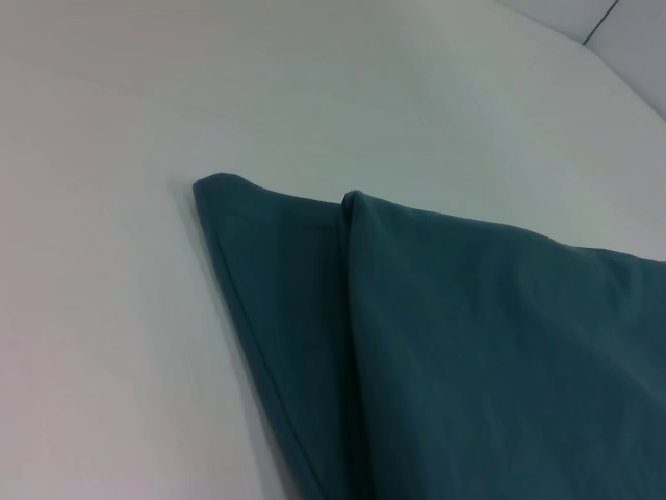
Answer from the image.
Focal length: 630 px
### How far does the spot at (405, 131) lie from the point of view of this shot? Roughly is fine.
The spot at (405, 131) sits about 0.48 m away.

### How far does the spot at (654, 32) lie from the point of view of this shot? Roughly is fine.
The spot at (654, 32) sits about 1.04 m away.

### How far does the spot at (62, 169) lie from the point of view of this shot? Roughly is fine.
The spot at (62, 169) sits about 0.28 m away.

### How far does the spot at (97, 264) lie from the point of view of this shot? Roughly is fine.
The spot at (97, 264) sits about 0.25 m away.

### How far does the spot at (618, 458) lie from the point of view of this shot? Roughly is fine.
The spot at (618, 458) sits about 0.31 m away.

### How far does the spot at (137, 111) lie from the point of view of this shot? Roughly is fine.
The spot at (137, 111) sits about 0.33 m away.

